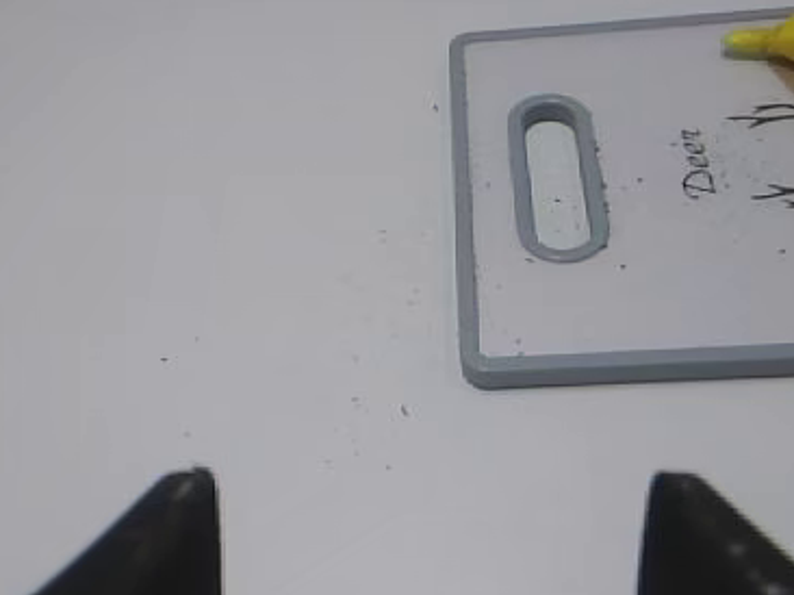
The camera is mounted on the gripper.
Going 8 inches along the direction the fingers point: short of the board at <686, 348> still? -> yes
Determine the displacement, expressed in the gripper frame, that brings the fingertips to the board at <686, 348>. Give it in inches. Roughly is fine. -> right 4 inches; down 4 inches; forward 11 inches
